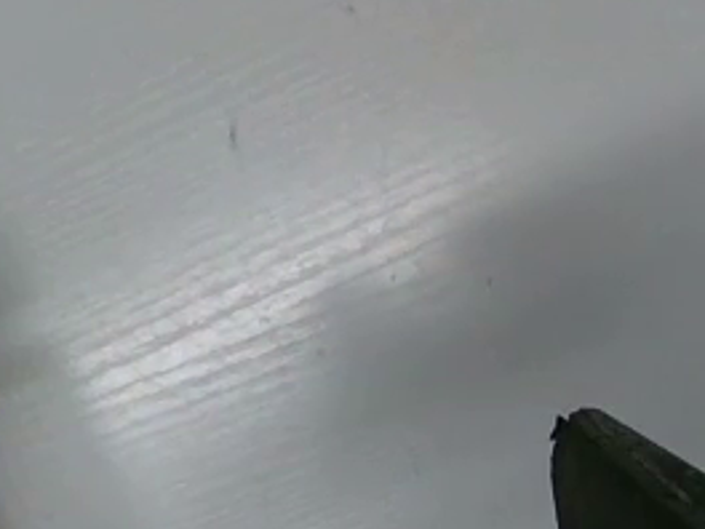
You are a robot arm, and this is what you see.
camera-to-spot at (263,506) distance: 31 centimetres
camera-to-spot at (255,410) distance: 31 centimetres
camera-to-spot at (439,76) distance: 31 centimetres
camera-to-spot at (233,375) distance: 31 centimetres
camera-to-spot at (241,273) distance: 31 centimetres
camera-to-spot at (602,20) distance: 30 centimetres
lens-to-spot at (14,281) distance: 32 centimetres
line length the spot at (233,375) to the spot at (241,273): 3 centimetres
